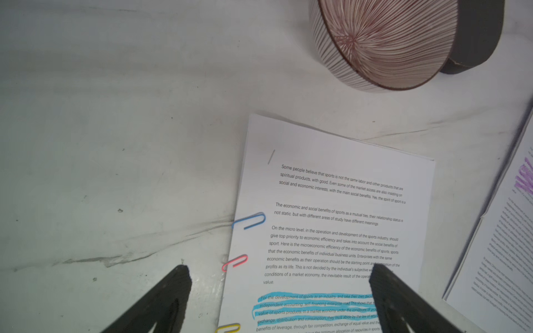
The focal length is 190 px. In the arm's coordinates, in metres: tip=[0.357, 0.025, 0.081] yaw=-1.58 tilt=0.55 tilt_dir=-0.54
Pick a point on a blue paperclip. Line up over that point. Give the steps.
Blue paperclip: pixel (259, 214)
Where the gripper would land: (253, 230)
Offset right in the image ≈ 0.006 m
Offset up in the image ≈ 0.013 m
Image right, in the arm's axes = (cos(yaw), sin(yaw)) = (cos(-1.58), sin(-1.58)) = (-0.009, -1.000)
Image up, in the arm's axes = (-sin(yaw), cos(yaw)) = (1.000, -0.009)
Move = offset right × image right + offset up × image up = 0.006 × (-0.009, -1.000) + 0.013 × (1.000, -0.009) = (0.013, -0.006) m
Goal = tip + move = (0.357, 0.025) + (0.013, -0.006) = (0.370, 0.019) m
Length of the move = √(0.013² + (-0.006)²) = 0.014 m
Already lined up (within 0.02 m)? 0.014 < 0.02, so yes
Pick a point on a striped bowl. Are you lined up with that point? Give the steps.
Striped bowl: pixel (384, 43)
Where the gripper would land: (253, 230)
Offset right in the image ≈ 0.111 m
Offset up in the image ≈ 0.150 m
Image right, in the arm's axes = (cos(yaw), sin(yaw)) = (cos(-1.58), sin(-1.58)) = (-0.009, -1.000)
Image up, in the arm's axes = (-sin(yaw), cos(yaw)) = (1.000, -0.009)
Move = offset right × image right + offset up × image up = 0.111 × (-0.009, -1.000) + 0.150 × (1.000, -0.009) = (0.149, -0.112) m
Goal = tip + move = (0.357, 0.025) + (0.149, -0.112) = (0.506, -0.087) m
Length of the move = √(0.149² + (-0.112)²) = 0.186 m
Lined up (within 0.02 m)? 0.186 ≥ 0.02, so no
